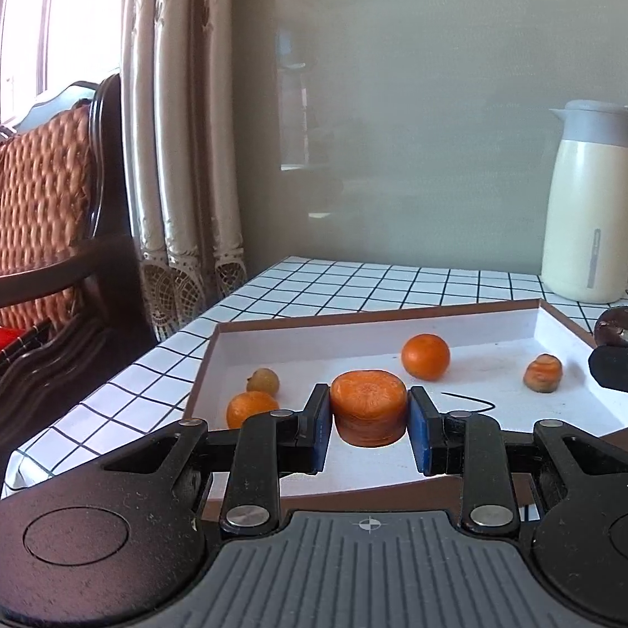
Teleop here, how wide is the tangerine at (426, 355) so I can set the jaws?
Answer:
About 1.7 in.
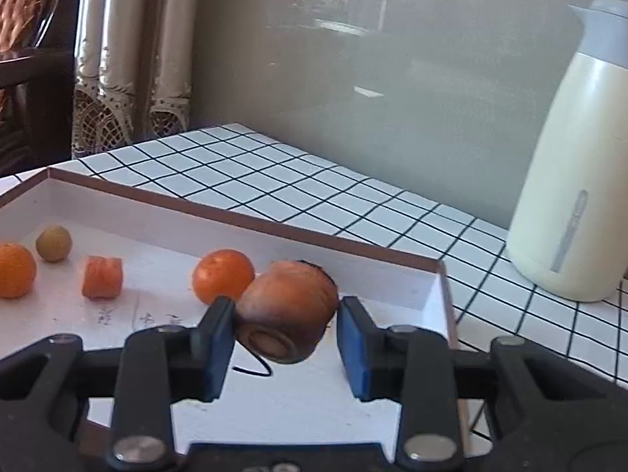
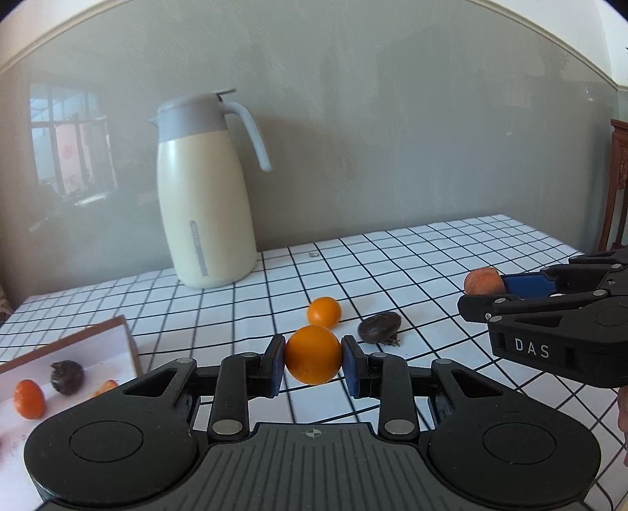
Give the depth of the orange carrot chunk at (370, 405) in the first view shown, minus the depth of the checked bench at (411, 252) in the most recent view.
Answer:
-13.0 in.
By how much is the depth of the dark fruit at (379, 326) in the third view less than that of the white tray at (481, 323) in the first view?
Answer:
5.8 in.
